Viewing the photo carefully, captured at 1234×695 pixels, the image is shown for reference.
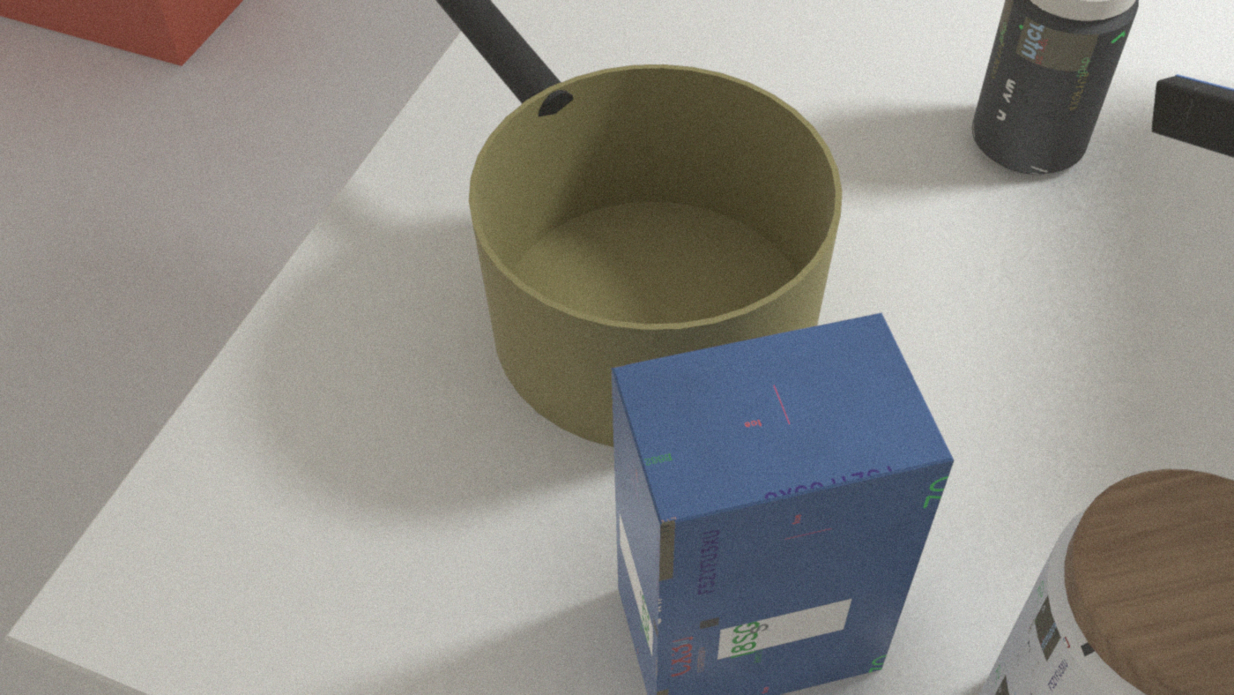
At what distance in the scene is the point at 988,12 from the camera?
2.665 ft

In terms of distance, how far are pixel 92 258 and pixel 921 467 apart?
1.57m

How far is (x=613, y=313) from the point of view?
0.66 metres

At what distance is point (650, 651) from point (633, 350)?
12.8 centimetres

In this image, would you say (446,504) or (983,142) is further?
(983,142)

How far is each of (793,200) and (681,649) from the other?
26.2cm

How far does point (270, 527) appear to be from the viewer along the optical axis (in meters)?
0.59

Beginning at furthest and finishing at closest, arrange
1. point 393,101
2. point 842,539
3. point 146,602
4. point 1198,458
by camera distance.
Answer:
point 393,101
point 1198,458
point 146,602
point 842,539

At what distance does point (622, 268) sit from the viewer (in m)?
0.68

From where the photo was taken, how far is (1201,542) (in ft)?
1.34

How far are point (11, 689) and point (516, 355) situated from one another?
3.393 ft

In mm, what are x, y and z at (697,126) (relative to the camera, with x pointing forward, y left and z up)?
(662, -41, 114)

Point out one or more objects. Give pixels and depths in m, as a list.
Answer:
- box (771, 507): 0.410 m

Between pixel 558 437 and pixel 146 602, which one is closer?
pixel 146 602

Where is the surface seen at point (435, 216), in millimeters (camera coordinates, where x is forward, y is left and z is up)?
(709, 100, 72)

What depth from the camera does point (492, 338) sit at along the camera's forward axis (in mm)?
655

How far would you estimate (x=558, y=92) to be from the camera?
0.63m

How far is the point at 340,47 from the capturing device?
202.1cm
